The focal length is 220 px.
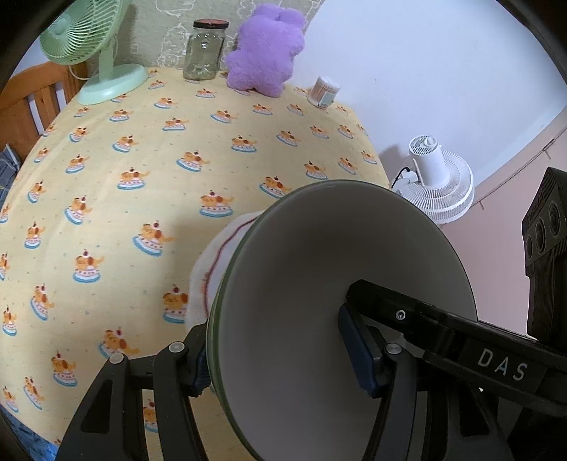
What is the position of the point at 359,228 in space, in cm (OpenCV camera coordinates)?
(3.9, -1.0, 11.2)

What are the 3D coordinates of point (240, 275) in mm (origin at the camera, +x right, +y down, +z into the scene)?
(-14, 8, 63)

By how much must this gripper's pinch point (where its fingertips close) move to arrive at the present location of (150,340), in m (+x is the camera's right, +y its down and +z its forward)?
(-0.124, 0.051, 0.029)

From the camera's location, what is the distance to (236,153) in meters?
0.28

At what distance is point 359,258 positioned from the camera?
4.78 inches

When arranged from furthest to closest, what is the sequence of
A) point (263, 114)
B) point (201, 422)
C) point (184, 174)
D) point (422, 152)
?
1. point (422, 152)
2. point (263, 114)
3. point (184, 174)
4. point (201, 422)

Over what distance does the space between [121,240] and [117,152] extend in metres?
0.14

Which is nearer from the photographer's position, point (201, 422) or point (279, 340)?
point (279, 340)

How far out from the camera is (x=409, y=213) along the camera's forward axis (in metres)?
0.10

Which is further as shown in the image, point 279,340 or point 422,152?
point 422,152

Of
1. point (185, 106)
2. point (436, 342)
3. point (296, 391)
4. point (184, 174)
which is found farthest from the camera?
point (185, 106)

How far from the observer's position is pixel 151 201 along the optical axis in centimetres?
21.0

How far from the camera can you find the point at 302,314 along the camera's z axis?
11.4 cm

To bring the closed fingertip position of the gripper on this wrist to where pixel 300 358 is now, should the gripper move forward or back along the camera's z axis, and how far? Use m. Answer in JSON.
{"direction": "back", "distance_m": 0.025}

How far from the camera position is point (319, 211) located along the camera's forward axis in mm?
98

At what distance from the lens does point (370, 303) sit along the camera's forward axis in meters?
0.11

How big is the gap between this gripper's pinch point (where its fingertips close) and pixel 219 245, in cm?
8.2

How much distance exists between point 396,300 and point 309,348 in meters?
0.05

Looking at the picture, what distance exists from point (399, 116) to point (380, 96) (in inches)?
4.42

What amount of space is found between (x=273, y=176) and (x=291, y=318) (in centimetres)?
22.4

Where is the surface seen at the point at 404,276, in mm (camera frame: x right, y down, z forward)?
(71, 17, 115)

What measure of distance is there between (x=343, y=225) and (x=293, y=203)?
38 millimetres

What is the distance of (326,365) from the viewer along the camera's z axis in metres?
0.11

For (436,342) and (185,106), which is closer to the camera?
(436,342)

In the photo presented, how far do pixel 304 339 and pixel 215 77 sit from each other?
1.714 feet

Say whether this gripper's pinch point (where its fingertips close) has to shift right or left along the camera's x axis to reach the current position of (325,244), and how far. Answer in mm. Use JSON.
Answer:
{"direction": "right", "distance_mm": 21}

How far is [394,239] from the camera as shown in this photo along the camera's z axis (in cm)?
11.1
